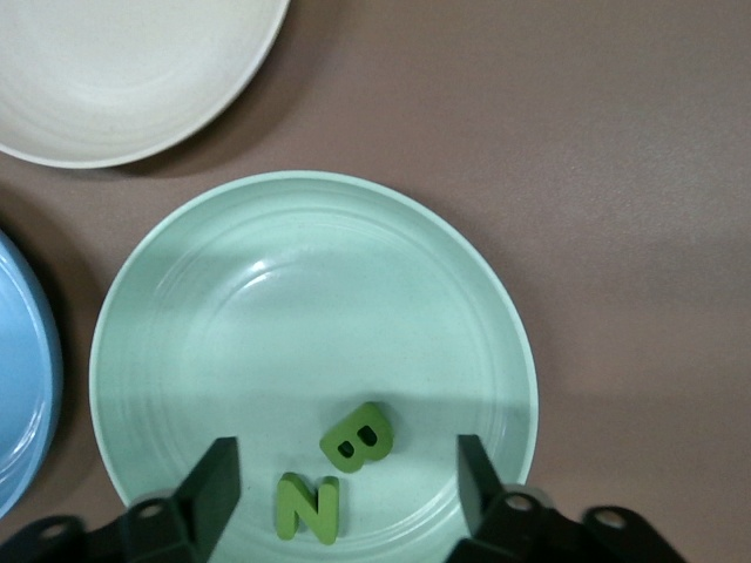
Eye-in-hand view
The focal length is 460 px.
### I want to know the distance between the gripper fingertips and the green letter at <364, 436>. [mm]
51 mm

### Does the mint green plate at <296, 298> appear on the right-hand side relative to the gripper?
No

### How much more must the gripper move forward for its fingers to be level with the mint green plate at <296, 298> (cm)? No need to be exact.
6 cm

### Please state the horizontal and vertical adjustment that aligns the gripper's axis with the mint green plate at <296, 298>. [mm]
27 mm to the left and 46 mm up

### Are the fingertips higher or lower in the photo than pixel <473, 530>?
Higher

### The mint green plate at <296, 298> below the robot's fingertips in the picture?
No

